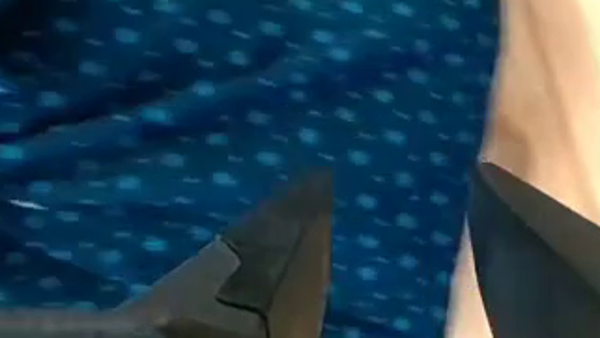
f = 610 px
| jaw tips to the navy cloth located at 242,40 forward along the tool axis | 12.6 cm |
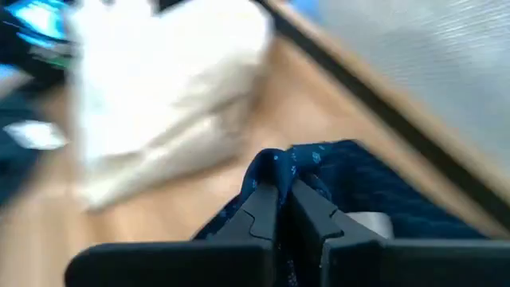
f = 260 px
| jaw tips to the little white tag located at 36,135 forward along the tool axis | 27.0 cm |
